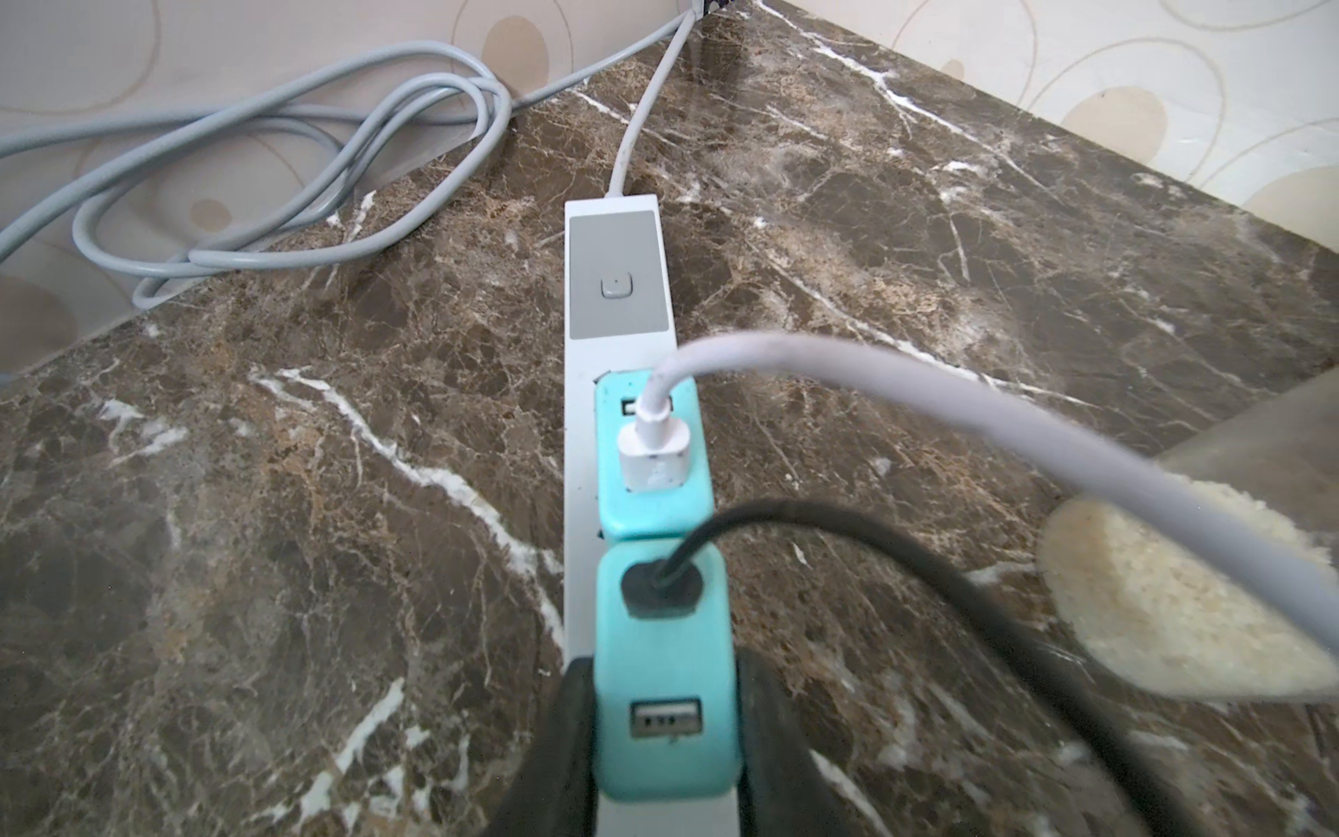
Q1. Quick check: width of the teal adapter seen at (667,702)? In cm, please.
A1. 2.5cm

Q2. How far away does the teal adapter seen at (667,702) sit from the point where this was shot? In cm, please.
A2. 8.1cm

